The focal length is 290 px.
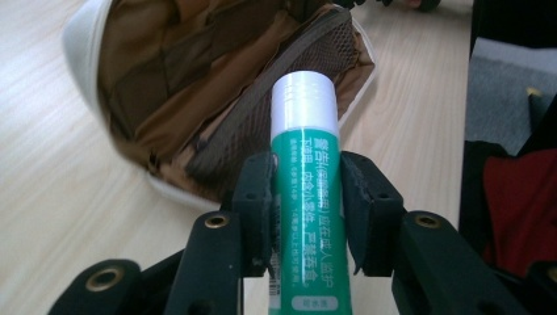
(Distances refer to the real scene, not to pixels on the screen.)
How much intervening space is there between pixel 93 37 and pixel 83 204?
11.7 centimetres

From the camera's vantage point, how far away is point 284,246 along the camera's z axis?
85 mm

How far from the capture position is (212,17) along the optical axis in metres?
0.191

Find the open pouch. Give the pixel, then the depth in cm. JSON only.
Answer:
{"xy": [164, 99], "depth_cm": 20.2}

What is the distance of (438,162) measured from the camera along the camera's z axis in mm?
222

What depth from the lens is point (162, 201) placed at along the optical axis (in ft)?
0.633

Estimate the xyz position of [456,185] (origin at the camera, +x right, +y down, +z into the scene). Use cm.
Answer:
(13.4, 2.1, 21.0)

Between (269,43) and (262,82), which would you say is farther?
(269,43)

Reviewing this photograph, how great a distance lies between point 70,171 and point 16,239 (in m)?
0.051

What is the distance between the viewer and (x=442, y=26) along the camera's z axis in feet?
1.091

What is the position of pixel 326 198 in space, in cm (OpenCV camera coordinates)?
(1.6, 1.3, 9.0)

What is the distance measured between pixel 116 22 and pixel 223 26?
9.1 cm

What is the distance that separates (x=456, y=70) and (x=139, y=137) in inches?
11.89

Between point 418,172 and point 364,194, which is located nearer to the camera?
point 364,194

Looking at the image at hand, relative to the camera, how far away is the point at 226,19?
0.208m

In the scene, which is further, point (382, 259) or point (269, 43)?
point (269, 43)

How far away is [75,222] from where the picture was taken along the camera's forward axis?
18.2cm

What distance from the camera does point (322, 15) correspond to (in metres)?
0.240
